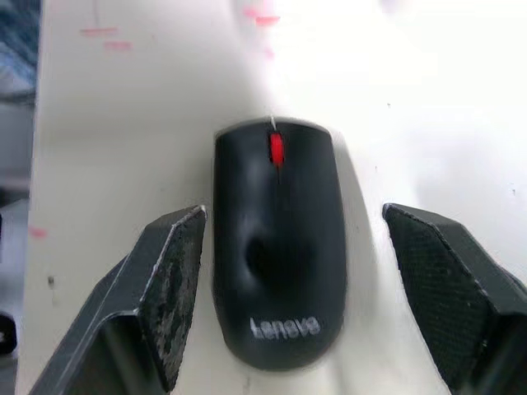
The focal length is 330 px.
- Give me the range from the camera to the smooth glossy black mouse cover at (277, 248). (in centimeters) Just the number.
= 13.2
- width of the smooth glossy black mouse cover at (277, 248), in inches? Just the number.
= 2.3
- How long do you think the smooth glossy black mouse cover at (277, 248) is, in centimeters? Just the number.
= 10.5
